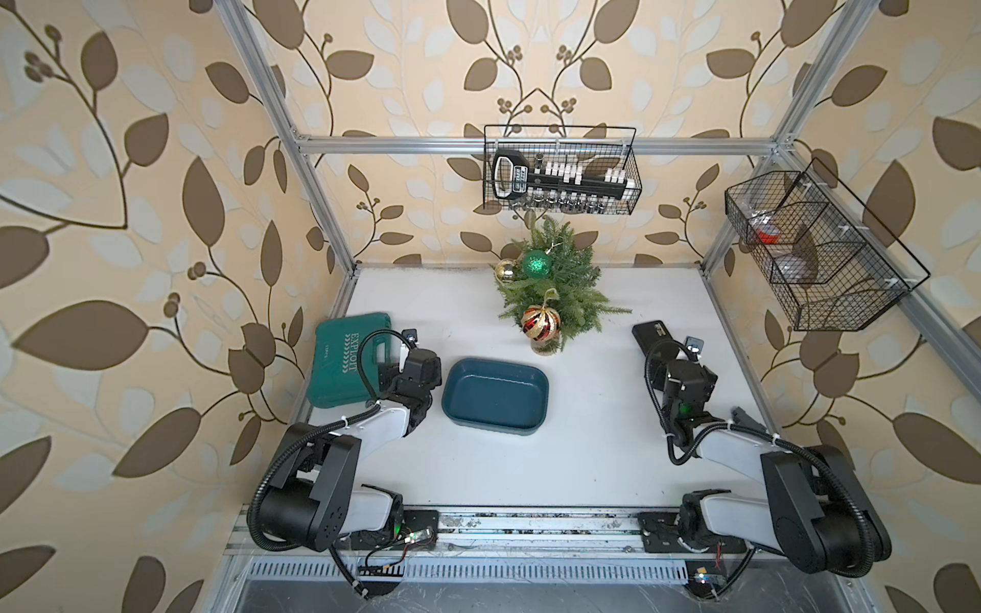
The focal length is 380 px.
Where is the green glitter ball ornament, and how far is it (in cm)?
(537, 264), 71.8 cm
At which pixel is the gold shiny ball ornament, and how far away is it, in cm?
(506, 270), 79.8 cm
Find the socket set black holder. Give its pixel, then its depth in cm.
(512, 178), 86.8 cm
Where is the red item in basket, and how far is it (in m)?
(767, 234), 0.827 m
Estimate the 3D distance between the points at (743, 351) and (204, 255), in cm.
132.0
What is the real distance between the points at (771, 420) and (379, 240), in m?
1.214
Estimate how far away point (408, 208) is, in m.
1.099
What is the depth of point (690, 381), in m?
0.678
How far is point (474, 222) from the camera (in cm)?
113.6
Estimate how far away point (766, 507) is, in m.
0.510
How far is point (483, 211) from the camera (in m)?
1.113
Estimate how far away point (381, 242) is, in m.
1.210
